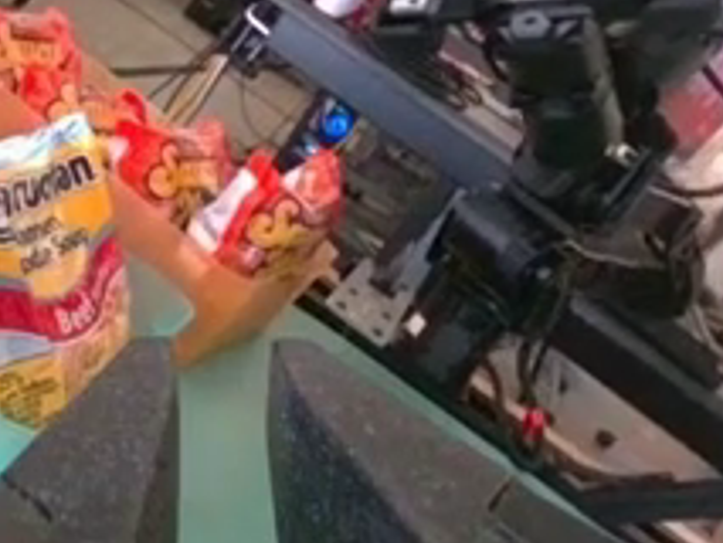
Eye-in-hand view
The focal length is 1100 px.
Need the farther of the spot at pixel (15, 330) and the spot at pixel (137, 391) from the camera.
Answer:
the spot at pixel (15, 330)
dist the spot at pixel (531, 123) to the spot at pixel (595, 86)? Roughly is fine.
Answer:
0.04 metres
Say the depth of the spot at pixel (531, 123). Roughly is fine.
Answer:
0.69 metres
